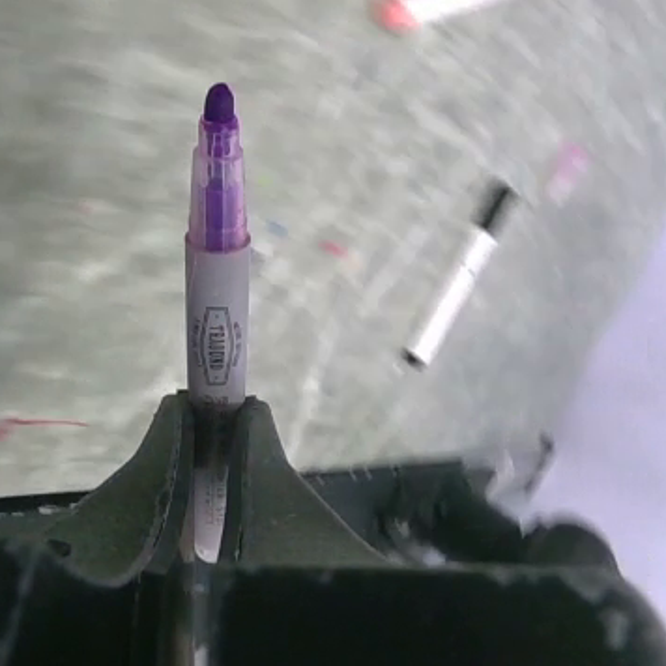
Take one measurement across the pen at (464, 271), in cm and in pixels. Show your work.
Physical size: about 12.6 cm
Opposite edges: (413, 367), (509, 187)
Size in the image = sqrt((509 - 413)^2 + (367 - 187)^2) = 204 px
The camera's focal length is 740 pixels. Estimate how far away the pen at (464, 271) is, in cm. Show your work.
Distance from the camera = focal length * physical size / size in the image = 740 * 12.6 / 204 = 45.7 cm
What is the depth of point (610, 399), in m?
0.821
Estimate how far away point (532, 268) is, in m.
0.549
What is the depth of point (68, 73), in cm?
21.4
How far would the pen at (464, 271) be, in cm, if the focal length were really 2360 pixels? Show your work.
Distance from the camera = focal length * physical size / size in the image = 2360 * 12.6 / 204 = 145.8 cm
